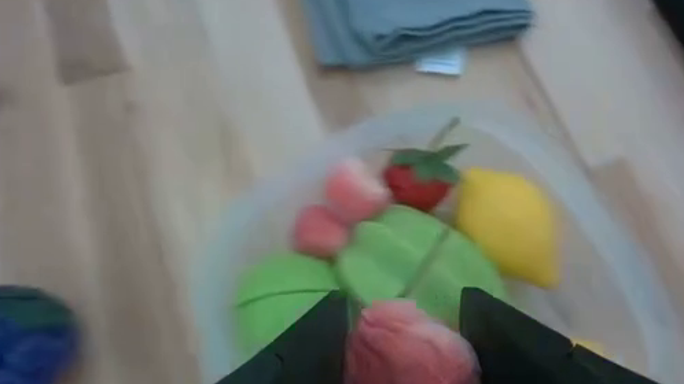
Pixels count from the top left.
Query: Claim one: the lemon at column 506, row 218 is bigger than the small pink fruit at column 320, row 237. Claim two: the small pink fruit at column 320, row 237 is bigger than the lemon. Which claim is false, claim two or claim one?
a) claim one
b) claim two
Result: b) claim two
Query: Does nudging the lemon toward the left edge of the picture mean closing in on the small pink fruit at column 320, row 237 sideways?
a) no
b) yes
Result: b) yes
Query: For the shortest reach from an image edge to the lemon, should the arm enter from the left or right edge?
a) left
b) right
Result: b) right
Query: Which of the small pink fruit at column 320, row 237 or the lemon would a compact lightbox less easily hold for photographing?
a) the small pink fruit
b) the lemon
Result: b) the lemon
